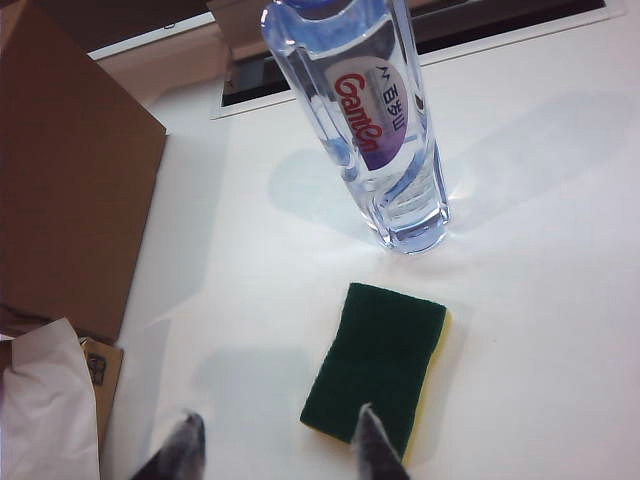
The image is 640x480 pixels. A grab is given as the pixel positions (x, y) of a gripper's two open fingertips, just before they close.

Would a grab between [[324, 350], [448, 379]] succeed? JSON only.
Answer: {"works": true}

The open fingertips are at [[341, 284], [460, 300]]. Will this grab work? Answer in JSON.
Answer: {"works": false, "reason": "slips"}

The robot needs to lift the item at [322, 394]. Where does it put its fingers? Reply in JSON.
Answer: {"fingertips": [[324, 351], [443, 396]]}

